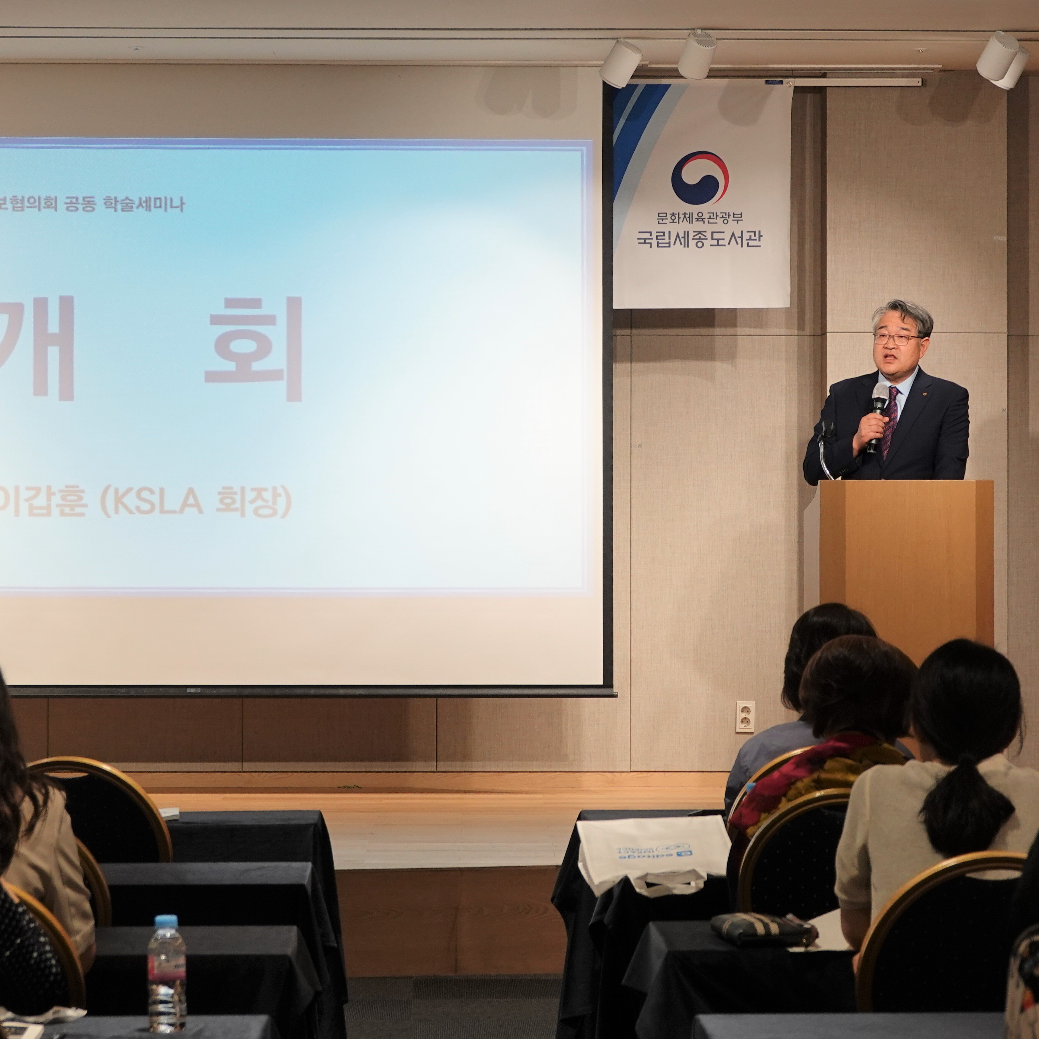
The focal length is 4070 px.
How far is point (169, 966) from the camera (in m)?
5.947
